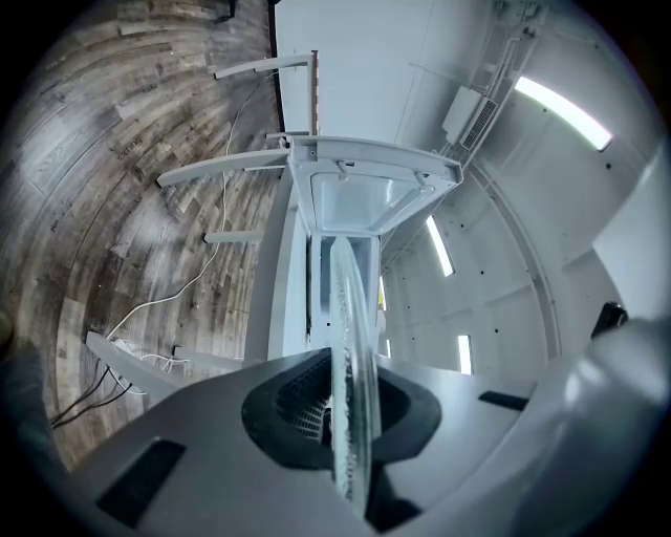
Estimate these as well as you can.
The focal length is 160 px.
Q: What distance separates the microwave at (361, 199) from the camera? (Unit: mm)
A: Depth: 282 mm.
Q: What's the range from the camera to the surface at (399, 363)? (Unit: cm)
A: Approximately 7.7 cm.
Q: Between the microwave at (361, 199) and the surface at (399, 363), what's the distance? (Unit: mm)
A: Around 276 mm.
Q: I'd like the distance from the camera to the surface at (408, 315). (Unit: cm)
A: 445.9 cm from the camera.
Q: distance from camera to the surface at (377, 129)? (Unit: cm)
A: I'd say 224.2 cm.
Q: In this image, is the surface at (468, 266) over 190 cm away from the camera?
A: yes
